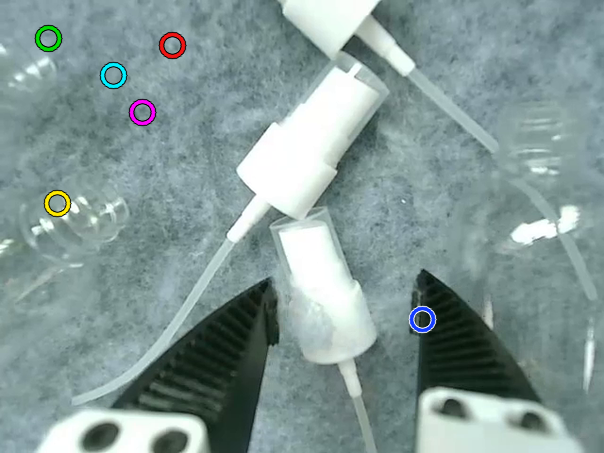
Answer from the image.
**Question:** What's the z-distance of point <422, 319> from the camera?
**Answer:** 109 mm

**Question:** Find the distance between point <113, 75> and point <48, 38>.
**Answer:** 21 mm

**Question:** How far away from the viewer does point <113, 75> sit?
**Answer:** 122 mm

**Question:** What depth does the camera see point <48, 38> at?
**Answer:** 120 mm

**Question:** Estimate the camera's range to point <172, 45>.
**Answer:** 119 mm

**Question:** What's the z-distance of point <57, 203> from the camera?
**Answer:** 134 mm

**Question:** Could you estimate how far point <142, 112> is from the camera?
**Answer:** 124 mm

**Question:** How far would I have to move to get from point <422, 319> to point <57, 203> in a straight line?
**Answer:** 114 mm

